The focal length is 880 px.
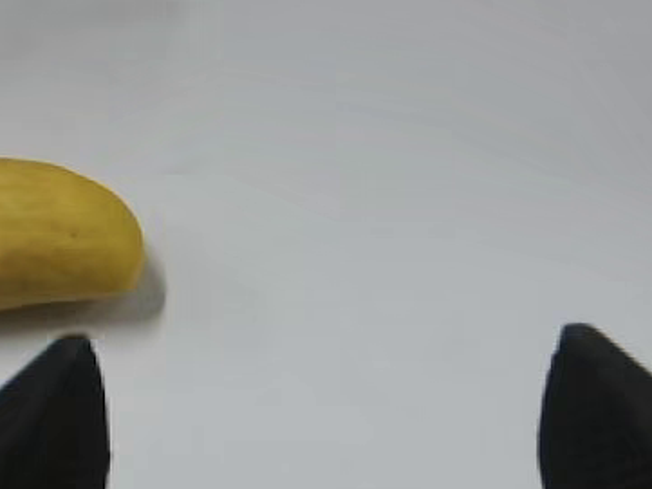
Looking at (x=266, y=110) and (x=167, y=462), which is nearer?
(x=167, y=462)

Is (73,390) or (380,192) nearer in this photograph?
(73,390)

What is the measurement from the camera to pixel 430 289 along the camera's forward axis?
374 mm

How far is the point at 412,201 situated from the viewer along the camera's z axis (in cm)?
39.8

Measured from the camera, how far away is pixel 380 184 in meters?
0.402

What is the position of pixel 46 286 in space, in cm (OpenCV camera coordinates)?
(-10.3, 1.5, 32.9)

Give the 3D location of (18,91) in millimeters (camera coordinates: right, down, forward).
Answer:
(-142, -71, 413)

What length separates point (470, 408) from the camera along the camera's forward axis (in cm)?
34.8

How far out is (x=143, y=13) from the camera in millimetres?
447

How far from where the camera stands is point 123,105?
0.414 m

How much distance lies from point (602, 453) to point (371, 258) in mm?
279

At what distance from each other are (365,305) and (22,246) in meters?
0.136

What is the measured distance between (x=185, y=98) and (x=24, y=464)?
1.123 ft

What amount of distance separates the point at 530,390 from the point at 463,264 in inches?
2.42

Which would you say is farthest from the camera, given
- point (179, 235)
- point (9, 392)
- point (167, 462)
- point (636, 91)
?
point (636, 91)

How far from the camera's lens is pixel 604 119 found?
1.416ft

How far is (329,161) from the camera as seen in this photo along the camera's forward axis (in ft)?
1.333

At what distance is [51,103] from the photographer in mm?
411

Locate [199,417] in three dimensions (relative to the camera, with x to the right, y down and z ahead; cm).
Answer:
(-4.8, 6.5, 33.7)

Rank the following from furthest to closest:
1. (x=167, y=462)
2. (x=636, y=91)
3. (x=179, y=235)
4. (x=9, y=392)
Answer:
(x=636, y=91), (x=179, y=235), (x=167, y=462), (x=9, y=392)

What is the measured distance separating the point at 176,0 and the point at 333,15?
0.081 m
